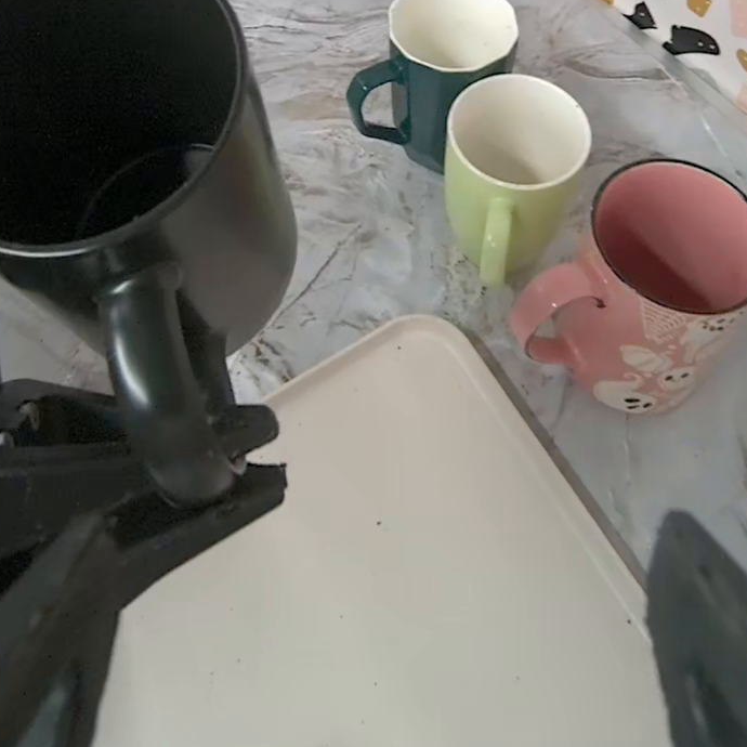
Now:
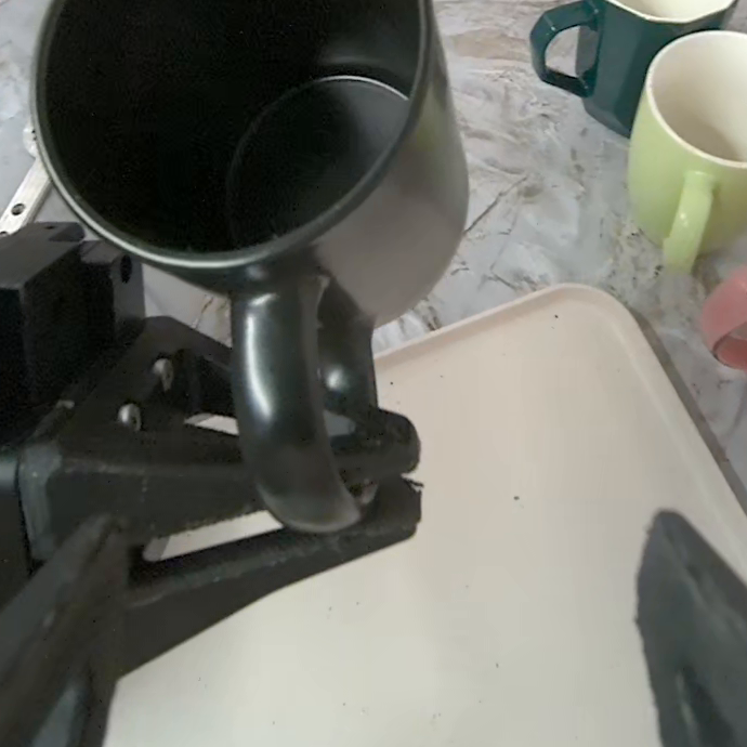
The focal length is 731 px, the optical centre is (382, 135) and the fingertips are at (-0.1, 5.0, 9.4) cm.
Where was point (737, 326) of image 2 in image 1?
[540, 325]
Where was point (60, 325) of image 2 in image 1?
out of view
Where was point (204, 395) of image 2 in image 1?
[69, 432]
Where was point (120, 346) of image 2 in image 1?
out of view
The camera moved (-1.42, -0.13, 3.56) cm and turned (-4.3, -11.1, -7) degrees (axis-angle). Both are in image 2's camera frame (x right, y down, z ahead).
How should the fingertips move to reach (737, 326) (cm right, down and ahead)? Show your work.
In image 1: (540, 325)
Lens distortion: small
With the camera's turn undone = (540, 325) rotated by (4.3, 11.1, 7) degrees = (669, 304)
Shift in x = 669 - 737 = -68 px
Pixels from centre = 669 - 382 = 287 px
Depth = (focal length * move right - pixels from centre * move ahead) / shift = (731 * (-1.42) - 287 * 3.56) / (-68) = (-1038.02 - 1021.72) / (-68) = -2059.74 / (-68) = 30.3 cm
Right of the camera ≈ 14.7 cm
Down from the camera ≈ 7.4 cm
Offset = (right, down, depth) - fingertips = (14.7, 7.4, 30.3) - (-0.1, 5.0, 9.4) = (14.8, 2.4, 20.9) cm
Between the fingers? no
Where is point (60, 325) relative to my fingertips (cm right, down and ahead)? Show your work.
In image 1: out of view, so can't triangulate
Depth ≈ 16.7 cm
Right of the camera ≈ -7.4 cm
Down from the camera ≈ 4.1 cm
Offset = (right, down, depth) - fingertips = (-7.4, 4.1, 16.7) - (-0.1, 5.0, 9.4) = (-7.3, -0.9, 7.3) cm
Between the fingers? no
